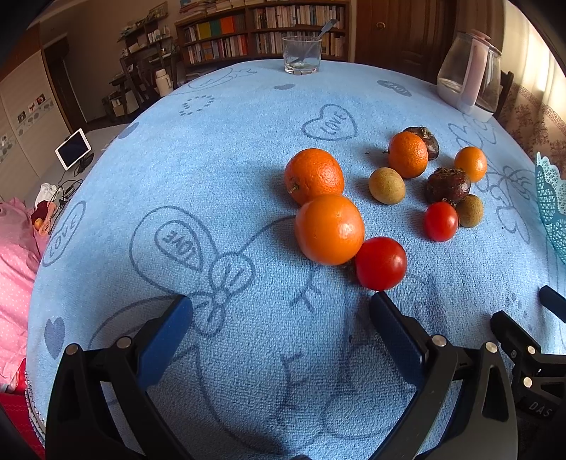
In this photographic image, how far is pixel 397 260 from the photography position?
97 mm

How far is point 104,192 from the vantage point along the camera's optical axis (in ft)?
0.541

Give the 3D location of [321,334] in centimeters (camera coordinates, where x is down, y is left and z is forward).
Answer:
(5.0, -2.0, 9.8)

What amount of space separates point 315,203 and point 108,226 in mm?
165

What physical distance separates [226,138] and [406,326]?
212mm

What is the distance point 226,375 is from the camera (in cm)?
8.6

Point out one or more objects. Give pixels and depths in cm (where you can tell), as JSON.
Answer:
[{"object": "dark fruit", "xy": [426, 140]}, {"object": "blue cloth", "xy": [212, 170], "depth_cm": 17.2}, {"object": "brown-green fruit", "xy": [386, 186], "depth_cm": 13.2}, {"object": "jug", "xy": [471, 74]}, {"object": "small tomato", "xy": [440, 221], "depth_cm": 11.4}, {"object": "glass", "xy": [301, 55]}]

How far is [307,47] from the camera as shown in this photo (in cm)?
28.7

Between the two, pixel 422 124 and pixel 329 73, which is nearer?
pixel 422 124

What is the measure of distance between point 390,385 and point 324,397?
34 mm

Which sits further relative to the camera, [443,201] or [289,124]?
[289,124]

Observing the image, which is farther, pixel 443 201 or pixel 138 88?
pixel 138 88

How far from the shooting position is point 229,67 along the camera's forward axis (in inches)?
15.01

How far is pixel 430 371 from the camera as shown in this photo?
0.049 metres

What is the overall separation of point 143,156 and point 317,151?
0.185m

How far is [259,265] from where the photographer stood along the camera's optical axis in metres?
0.122

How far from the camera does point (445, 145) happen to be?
0.190m

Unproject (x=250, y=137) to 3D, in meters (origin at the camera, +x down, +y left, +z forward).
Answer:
(-0.093, 0.029, 0.196)
